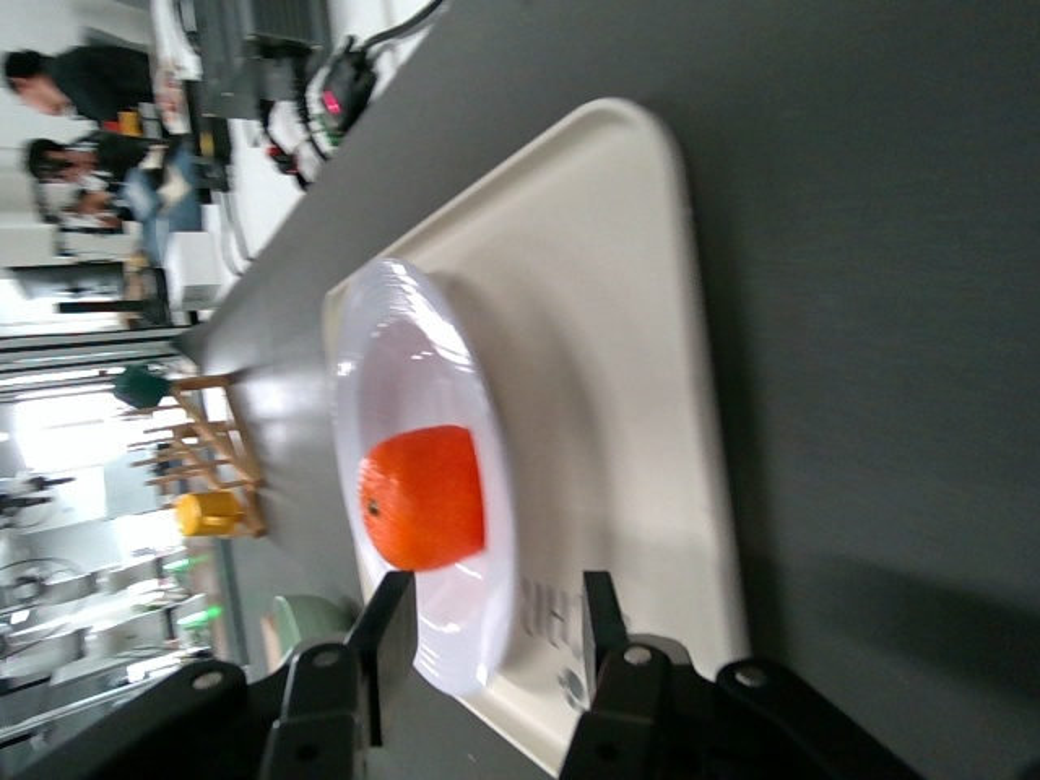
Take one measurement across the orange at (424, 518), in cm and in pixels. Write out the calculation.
Real size ≈ 6.5 cm
Opposite edges: (410, 430), (433, 568)
Size in the image = √((433 − 410)² + (568 − 430)²) = 140 px
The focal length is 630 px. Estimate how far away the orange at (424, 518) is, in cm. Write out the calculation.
Distance from the camera = focal length × real size / size in the image = 630 × 6.5 / 140 = 29.2 cm
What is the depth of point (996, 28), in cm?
12.4
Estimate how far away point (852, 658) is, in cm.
16.6
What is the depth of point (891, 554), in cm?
15.4
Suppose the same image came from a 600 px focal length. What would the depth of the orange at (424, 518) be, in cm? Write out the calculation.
Distance from the camera = focal length × real size / size in the image = 600 × 6.5 / 140 = 27.9 cm
